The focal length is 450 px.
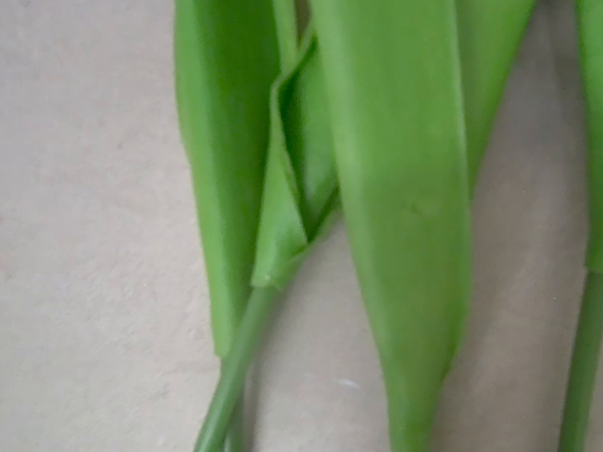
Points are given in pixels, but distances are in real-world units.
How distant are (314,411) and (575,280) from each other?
0.205 ft

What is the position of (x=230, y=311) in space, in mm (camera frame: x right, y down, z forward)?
(-13, 16, 95)

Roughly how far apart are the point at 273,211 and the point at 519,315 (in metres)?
0.053

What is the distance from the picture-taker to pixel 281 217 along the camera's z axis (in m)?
0.087

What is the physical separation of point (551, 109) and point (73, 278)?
0.115 m

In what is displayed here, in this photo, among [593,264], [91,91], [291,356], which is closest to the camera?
[593,264]

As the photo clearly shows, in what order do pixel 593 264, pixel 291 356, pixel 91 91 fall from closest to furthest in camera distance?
pixel 593 264
pixel 291 356
pixel 91 91

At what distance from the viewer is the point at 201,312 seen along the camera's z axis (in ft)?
0.368

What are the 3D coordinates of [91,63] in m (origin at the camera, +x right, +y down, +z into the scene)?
(-0.046, -0.034, 0.126)

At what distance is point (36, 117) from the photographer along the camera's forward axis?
0.430ft

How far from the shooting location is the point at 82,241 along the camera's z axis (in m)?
0.125

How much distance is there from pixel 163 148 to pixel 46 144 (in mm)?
31

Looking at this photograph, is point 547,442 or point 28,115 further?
point 28,115

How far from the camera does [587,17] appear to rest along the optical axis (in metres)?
0.071

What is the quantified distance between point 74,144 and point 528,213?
0.348ft

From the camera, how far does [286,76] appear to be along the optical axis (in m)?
0.089

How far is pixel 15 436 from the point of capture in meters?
0.131

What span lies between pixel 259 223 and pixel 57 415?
75 millimetres

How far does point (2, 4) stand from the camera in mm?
136

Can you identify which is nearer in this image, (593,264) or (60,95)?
(593,264)

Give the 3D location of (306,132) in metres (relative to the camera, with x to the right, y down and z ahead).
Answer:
(0.002, -0.016, 0.088)

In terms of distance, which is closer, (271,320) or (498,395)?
(498,395)

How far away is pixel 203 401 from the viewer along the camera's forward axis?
11.1cm
